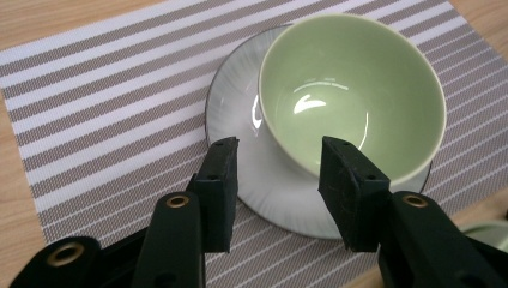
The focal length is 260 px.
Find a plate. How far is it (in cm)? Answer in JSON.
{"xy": [277, 187], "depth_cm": 20.6}
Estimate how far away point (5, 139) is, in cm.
20.5
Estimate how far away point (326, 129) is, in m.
0.224
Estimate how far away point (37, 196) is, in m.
0.195
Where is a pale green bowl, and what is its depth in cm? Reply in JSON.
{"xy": [350, 87], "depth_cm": 21.9}
